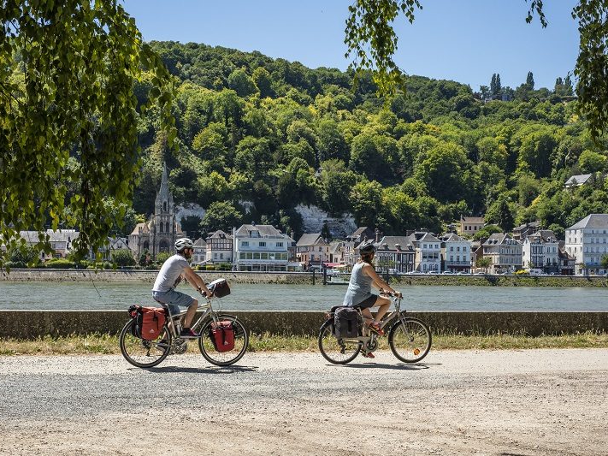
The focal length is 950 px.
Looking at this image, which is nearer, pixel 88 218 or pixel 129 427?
pixel 88 218

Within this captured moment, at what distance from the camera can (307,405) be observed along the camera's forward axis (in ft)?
26.8

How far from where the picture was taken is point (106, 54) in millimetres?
4778

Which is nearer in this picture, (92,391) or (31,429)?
(31,429)

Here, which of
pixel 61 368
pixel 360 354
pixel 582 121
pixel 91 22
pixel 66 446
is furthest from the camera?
pixel 360 354

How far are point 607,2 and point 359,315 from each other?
17.2ft

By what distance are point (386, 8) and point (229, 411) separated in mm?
3515

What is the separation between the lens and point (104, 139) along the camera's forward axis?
185 inches

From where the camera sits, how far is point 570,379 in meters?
10.4

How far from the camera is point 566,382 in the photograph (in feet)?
33.2

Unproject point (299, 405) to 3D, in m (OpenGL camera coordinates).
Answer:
(-0.04, -1.53, -8.21)

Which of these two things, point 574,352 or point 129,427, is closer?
point 129,427

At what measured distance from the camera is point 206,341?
11.7 metres

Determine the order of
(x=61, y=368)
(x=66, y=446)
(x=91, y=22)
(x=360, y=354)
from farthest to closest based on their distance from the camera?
(x=360, y=354)
(x=61, y=368)
(x=66, y=446)
(x=91, y=22)

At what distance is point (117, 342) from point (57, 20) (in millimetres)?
8789

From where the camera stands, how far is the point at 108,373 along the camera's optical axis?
33.1ft

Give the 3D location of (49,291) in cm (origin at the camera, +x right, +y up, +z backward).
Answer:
(-2124, -527, -7895)

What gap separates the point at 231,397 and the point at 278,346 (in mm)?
4390

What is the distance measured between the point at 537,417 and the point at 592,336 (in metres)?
8.08

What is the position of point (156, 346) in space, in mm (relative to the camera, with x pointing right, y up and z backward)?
(-1680, -1340, -10771)

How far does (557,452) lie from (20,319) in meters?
8.77

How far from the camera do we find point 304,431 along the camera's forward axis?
7063 millimetres

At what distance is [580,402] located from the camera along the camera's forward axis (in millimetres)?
8771
